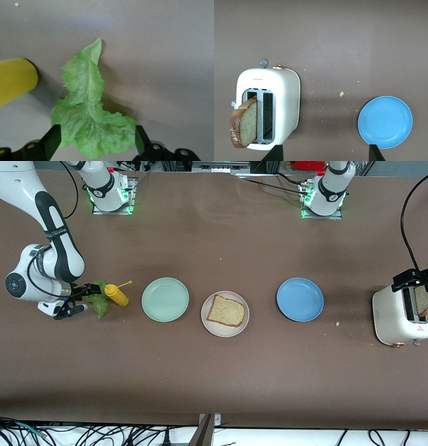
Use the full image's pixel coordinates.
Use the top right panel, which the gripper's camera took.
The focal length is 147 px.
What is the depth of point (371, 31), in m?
0.503
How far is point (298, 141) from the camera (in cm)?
56.0
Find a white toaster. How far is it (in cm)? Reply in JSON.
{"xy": [271, 91], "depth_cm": 37.1}
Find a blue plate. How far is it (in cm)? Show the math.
Position in the image: (385, 121)
Edge pixels: (357, 122), (412, 122)
Span in the image = 412 - 357 = 55 px
Actual span: about 19.9 cm
Depth = focal length * actual span / span in the image = 147 * 19.9 / 55 = 53.2 cm
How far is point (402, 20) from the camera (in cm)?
49.8
